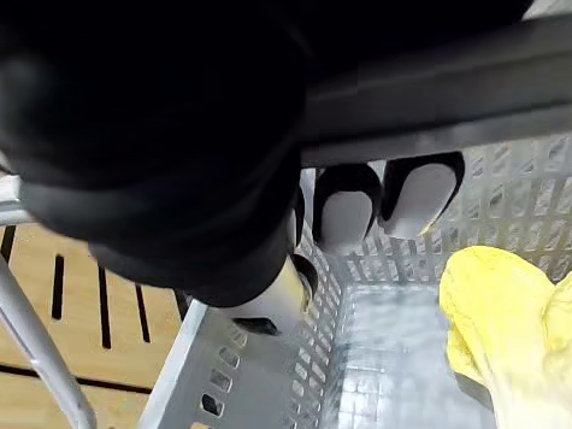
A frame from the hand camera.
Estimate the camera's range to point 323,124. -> 7.2 centimeters
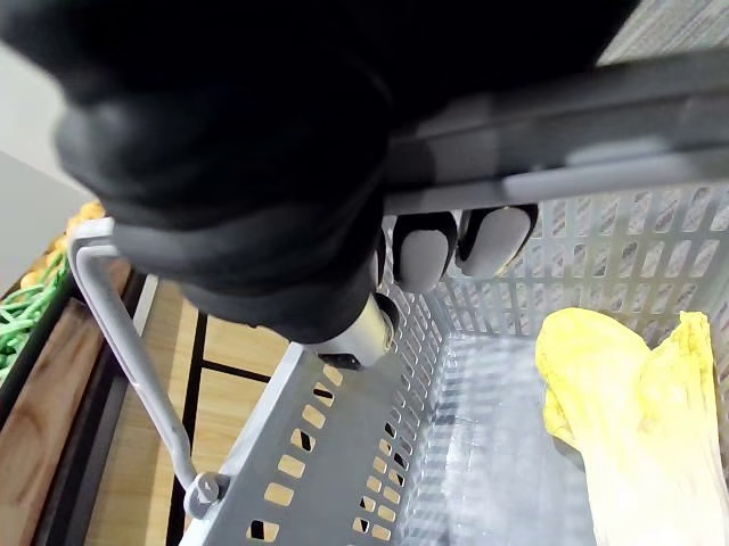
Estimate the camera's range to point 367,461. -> 24.6 centimeters
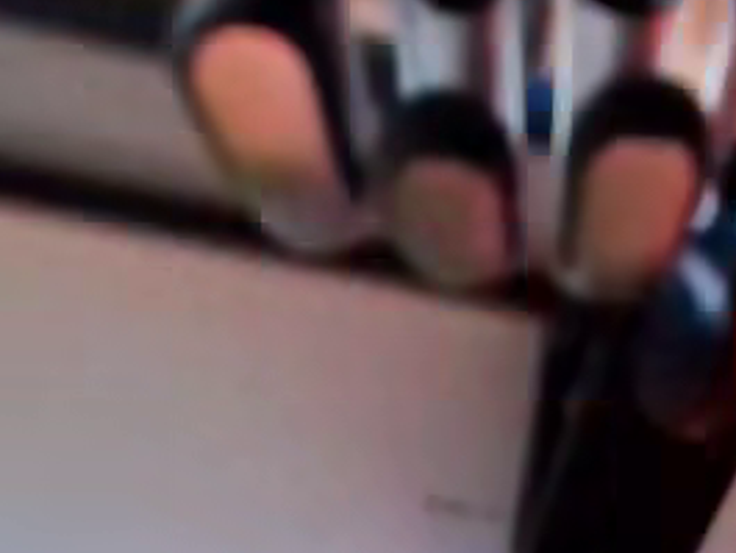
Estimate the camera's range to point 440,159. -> 12.0 centimeters
